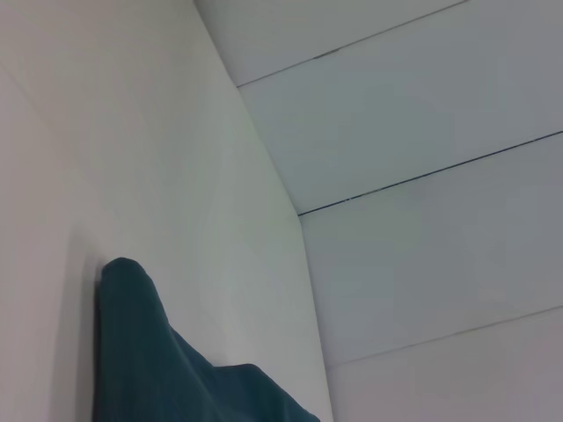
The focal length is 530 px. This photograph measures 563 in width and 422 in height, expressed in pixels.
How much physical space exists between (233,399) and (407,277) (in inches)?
26.17

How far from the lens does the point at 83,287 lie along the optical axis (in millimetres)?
313

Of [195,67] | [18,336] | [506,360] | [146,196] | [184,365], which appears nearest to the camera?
[18,336]

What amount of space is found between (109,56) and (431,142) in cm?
76.8

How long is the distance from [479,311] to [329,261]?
1.010 ft

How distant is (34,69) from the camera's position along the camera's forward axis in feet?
1.100

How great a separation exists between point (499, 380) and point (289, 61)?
2.039ft

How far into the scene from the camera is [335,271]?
1.089 m

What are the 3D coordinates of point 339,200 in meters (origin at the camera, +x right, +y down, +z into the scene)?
(0.140, -0.030, 1.178)

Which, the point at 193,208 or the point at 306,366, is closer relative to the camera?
the point at 193,208

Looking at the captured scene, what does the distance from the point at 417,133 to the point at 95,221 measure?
825mm

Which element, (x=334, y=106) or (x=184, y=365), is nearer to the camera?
(x=184, y=365)

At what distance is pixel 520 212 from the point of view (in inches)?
39.87

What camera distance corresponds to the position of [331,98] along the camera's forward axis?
0.981 meters

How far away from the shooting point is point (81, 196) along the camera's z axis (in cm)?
34.2

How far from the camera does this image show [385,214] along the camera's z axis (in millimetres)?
1123

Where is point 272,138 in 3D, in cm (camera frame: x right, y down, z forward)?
(-0.7, -14.7, 103.3)

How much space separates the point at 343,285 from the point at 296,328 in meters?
0.248

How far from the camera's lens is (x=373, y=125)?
40.68 inches

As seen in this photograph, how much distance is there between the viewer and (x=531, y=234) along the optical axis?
0.978 meters

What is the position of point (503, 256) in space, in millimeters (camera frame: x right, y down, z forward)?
(410, 75, 974)

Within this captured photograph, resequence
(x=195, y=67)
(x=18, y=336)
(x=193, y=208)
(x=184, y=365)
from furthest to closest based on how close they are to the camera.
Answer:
(x=195, y=67) → (x=193, y=208) → (x=184, y=365) → (x=18, y=336)

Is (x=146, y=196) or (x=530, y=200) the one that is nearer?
(x=146, y=196)
